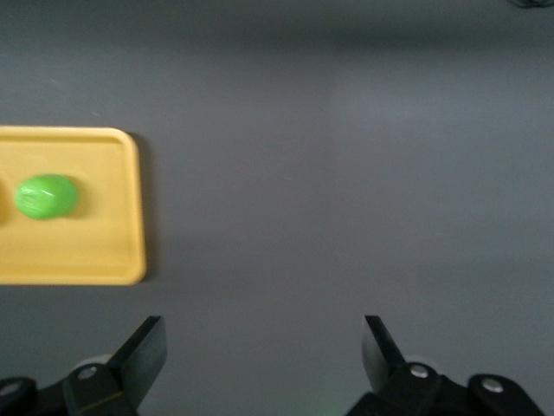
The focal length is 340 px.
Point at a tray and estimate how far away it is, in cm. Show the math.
Pixel: (93, 246)
Edges: (72, 127), (72, 283)
Size in the image = 283 - 127 = 156 px
Real size ≈ 26.6 cm
Distance from the camera = focal length × real size / size in the image = 340 × 26.6 / 156 = 58.0 cm
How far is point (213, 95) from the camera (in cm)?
55.0
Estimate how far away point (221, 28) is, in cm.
53.2
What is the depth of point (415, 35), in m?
0.539
